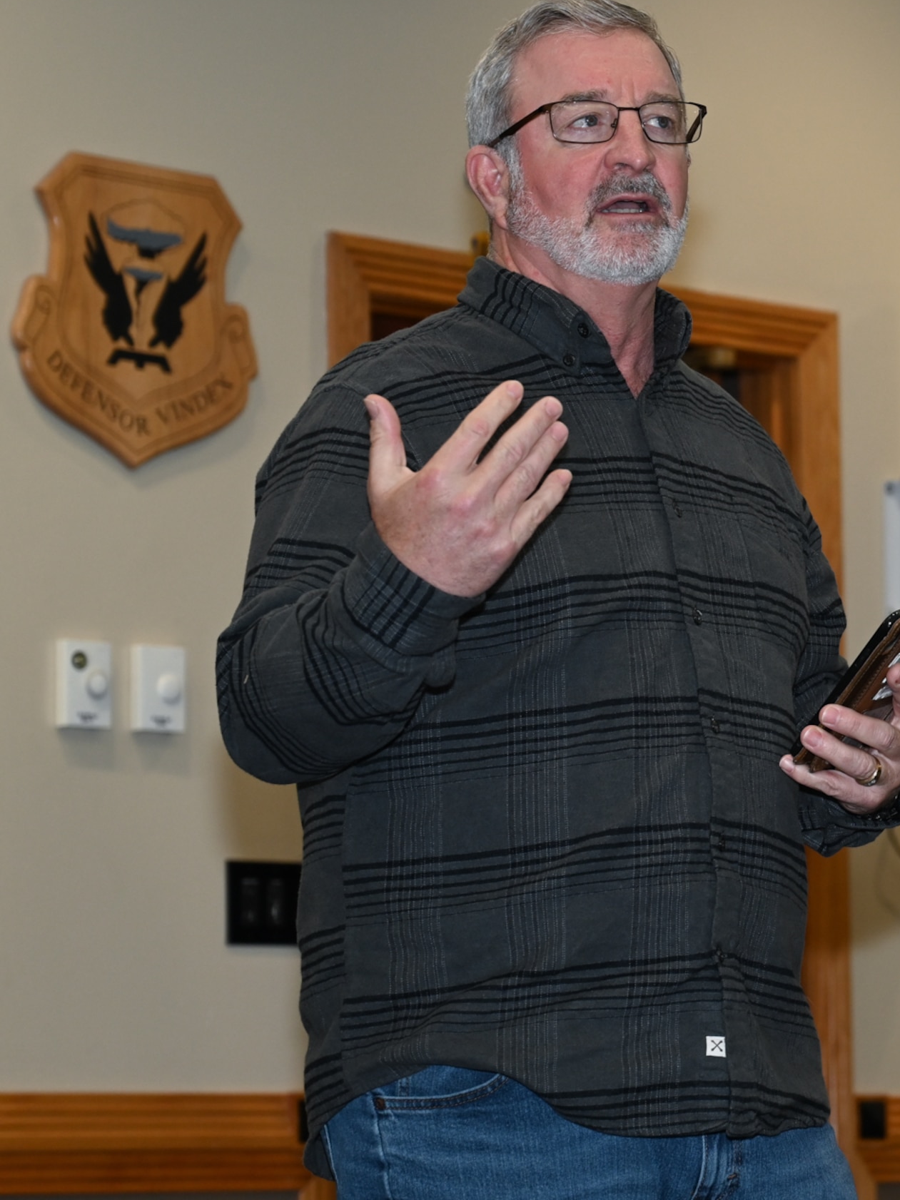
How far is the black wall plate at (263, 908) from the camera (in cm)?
604.5
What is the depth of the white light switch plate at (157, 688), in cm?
587.9
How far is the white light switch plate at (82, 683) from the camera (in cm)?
573.8
